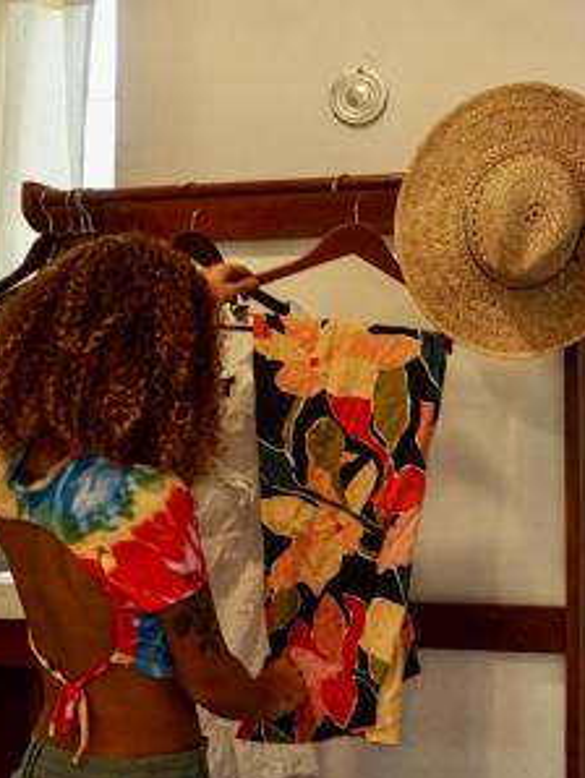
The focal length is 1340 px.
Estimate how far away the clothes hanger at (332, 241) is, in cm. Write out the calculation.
Edge pixels: (252, 276), (401, 272)
Physical span ≈ 23.6 cm
Span in the image = sqrt((401 - 252)^2 + (276 - 272)^2) = 149 px
Distance = focal length * physical span / span in the image = 1340 * 23.6 / 149 = 212.2 cm
